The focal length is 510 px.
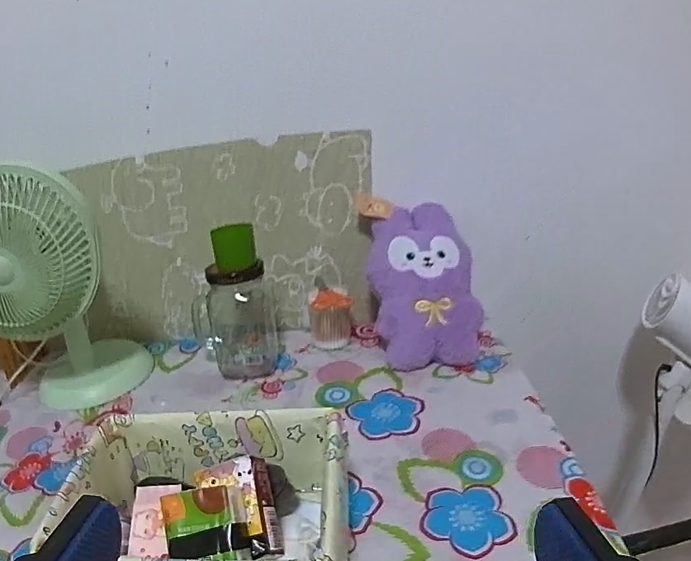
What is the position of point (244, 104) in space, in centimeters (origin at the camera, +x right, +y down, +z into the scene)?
(-13.3, -24.3, 65.6)

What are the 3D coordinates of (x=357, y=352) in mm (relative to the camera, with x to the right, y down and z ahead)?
(17, 97, 678)

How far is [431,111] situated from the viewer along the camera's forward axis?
26.49 inches

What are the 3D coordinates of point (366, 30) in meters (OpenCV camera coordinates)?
(0.031, -0.340, 0.631)

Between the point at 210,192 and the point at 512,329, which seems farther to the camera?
the point at 512,329

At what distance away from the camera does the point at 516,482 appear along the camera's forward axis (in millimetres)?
416

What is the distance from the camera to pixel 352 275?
74.6 cm

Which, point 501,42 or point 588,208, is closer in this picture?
point 501,42

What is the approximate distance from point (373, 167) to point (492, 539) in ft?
1.646

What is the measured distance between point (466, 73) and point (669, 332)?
460mm

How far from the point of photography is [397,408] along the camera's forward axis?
543 millimetres

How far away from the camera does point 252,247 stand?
0.595 metres

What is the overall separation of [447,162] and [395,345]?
271 mm

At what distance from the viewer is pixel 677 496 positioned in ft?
3.174

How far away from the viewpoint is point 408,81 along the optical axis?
658mm

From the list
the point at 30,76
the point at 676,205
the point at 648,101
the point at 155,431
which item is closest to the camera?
the point at 155,431

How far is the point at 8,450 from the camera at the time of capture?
493 mm

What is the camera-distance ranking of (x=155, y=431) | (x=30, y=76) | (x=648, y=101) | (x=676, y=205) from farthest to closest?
(x=676, y=205) > (x=648, y=101) > (x=30, y=76) > (x=155, y=431)

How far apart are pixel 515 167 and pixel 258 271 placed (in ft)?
1.299

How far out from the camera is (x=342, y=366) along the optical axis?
0.641m

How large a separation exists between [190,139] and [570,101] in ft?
1.792

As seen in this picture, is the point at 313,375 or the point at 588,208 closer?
the point at 313,375

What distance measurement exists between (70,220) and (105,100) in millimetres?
249
